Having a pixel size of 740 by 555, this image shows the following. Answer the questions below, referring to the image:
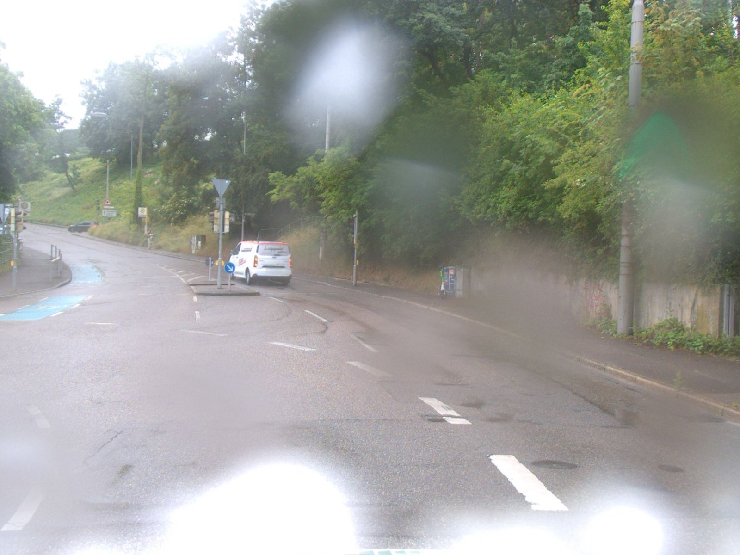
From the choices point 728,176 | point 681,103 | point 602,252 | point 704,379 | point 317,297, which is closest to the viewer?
point 704,379

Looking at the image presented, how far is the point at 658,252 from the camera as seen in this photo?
15337mm

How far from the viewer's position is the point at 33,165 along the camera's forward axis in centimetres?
3736

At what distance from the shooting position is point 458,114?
2591 cm

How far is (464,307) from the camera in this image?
927 inches

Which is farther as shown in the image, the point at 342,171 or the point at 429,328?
the point at 342,171

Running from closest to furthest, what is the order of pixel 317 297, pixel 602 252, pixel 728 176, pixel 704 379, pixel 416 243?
pixel 704 379
pixel 728 176
pixel 602 252
pixel 317 297
pixel 416 243

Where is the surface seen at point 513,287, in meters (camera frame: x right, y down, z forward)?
(4.58, 0.31, 23.97)

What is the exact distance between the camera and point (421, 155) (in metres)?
25.9

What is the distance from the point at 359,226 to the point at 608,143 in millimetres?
20450

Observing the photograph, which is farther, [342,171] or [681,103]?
[342,171]

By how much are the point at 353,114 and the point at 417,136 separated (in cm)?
621

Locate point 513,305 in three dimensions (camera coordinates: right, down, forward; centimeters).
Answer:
(437, 81, 2293)

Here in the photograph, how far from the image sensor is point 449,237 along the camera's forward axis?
28160 millimetres

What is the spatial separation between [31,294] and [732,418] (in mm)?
26083

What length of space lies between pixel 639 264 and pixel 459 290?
11905 mm

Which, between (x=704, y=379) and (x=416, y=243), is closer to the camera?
(x=704, y=379)

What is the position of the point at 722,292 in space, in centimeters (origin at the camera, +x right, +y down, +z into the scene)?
(624, 26, 1334)

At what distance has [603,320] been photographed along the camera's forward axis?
17.7 meters

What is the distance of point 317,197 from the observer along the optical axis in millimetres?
41404

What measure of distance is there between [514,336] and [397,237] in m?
18.6

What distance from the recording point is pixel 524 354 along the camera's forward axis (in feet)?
45.1

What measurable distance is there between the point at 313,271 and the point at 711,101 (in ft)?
104
